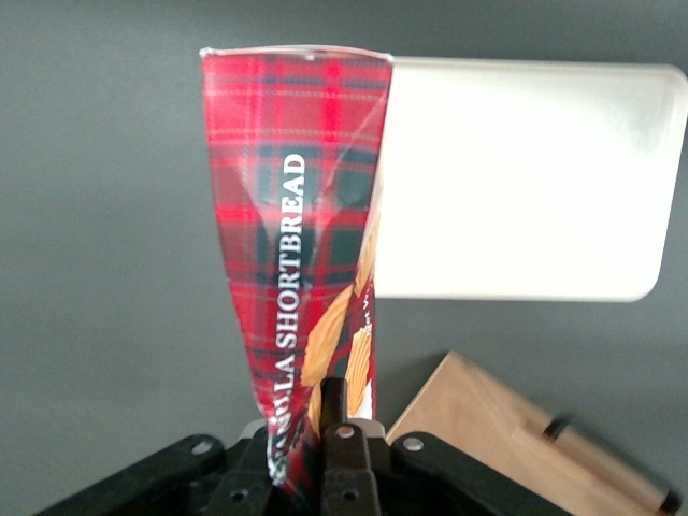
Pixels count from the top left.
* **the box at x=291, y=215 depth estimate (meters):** 0.084
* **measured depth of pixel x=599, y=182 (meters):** 0.493
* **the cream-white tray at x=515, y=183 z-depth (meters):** 0.490
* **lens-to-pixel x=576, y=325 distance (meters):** 0.528
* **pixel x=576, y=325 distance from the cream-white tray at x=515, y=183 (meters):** 0.201
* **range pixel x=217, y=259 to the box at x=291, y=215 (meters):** 0.440
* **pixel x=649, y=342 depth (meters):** 0.536
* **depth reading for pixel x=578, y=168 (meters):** 0.488
